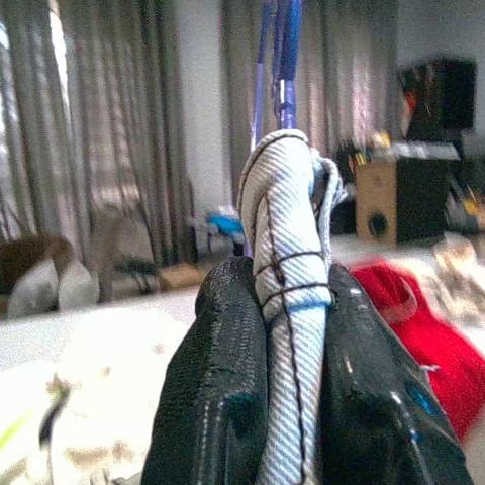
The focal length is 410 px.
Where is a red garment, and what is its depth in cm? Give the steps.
Location: (464, 379)
Endpoints: (382, 260), (480, 409)
Span in the image = √((480 − 382)² + (409 − 260)²) = 178 px
True span ≈ 24.9 cm
Depth = focal length × true span ÷ span in the image = 410 × 24.9 ÷ 178 = 57.4 cm
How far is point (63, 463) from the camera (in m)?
0.410
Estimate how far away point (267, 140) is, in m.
0.085
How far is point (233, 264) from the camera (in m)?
0.082
